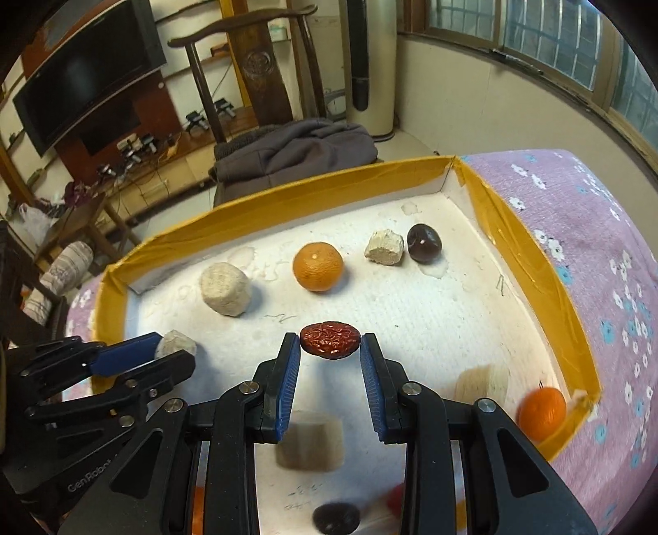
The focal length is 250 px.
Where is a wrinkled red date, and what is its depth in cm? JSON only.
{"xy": [332, 340], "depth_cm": 11.8}
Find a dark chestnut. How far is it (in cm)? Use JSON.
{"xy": [423, 244], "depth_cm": 16.4}
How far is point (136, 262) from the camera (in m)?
0.154
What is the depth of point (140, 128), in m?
1.193
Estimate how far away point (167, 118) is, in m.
1.259
